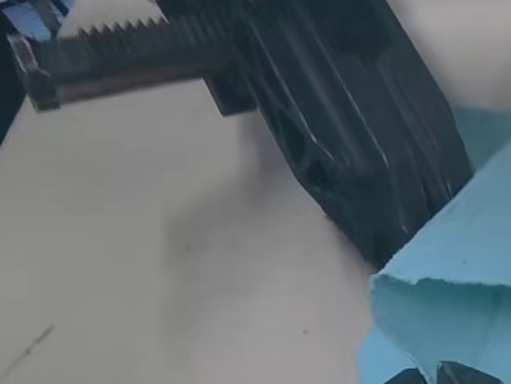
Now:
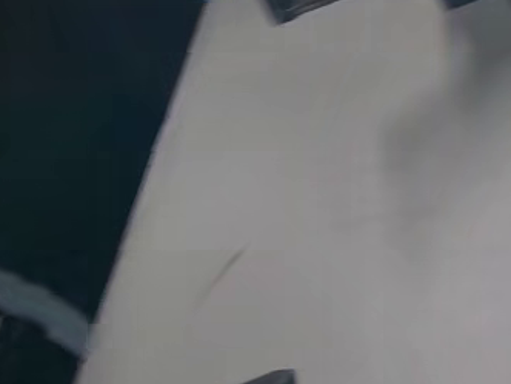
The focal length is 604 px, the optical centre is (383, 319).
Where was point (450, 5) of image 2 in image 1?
[222, 113]
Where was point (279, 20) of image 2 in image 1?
[39, 109]
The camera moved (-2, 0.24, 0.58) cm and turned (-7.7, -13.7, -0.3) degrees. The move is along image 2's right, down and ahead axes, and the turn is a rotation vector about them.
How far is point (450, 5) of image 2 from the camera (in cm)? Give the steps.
In image 1: (222, 113)
Lens distortion: small
Without the rotation = (222, 113) rotated by (7.7, 13.7, 0.3) degrees = (367, 26)
Shift in x = 367 - 450 = -83 px
Pixels from centre = 367 - 383 = -16 px
Depth = (focal length × move right - pixels from centre × move ahead) / shift = (604 × (-2) - (-16) × 0.58) / (-83) = (-1208 - (-9.28)) / (-83) = -1198.72 / (-83) = 14.4 cm
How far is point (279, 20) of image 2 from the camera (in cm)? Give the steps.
In image 1: (39, 109)
Lens distortion: too large to triangulate
Estimated depth ≈ 13.2 cm
